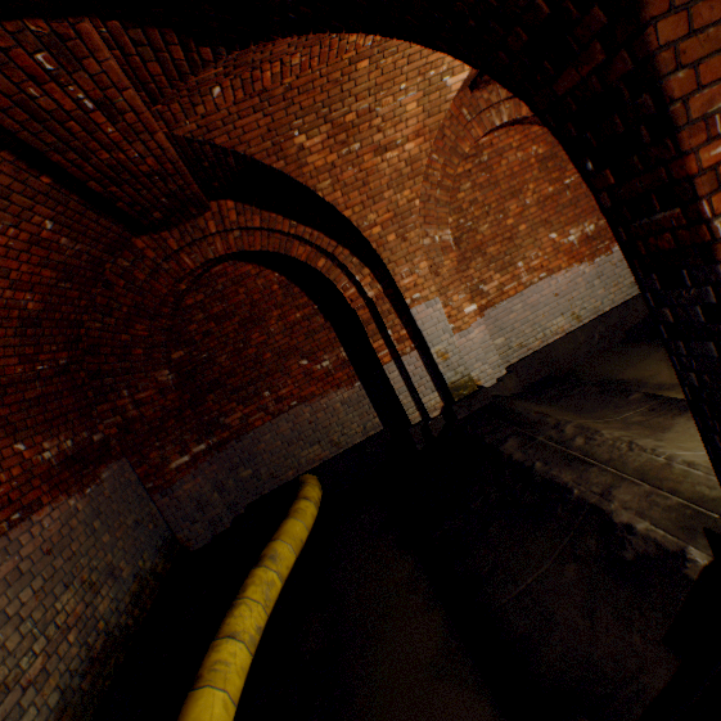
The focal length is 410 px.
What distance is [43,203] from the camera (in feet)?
12.1

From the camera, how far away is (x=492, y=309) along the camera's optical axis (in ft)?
22.9

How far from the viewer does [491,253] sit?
22.7 ft

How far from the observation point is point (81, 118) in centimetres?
289

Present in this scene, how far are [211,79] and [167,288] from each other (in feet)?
10.7

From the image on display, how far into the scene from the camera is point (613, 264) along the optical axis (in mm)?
7296

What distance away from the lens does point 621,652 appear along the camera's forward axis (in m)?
2.46

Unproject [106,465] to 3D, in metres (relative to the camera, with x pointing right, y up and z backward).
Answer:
(-3.22, -1.34, -5.30)

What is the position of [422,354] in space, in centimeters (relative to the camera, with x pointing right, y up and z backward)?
(97, 10, -640)

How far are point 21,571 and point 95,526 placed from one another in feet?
3.70

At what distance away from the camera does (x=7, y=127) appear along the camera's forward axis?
2.67 meters

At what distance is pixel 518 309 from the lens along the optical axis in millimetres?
7063

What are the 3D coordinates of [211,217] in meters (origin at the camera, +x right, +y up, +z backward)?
(-2.05, 1.97, -5.74)

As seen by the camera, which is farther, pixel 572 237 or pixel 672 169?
pixel 572 237

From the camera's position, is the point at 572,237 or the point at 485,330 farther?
the point at 572,237

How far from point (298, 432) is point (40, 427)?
3.46 metres

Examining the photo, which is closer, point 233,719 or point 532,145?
point 233,719

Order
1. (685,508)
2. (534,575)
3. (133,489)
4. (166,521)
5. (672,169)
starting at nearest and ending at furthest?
(672,169) → (685,508) → (534,575) → (133,489) → (166,521)

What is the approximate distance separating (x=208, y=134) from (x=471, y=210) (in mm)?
4355

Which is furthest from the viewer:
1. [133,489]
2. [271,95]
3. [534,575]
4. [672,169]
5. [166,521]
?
[166,521]

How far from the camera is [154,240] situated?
222 inches

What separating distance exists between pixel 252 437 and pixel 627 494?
17.4 feet

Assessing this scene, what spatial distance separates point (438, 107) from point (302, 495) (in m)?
5.49
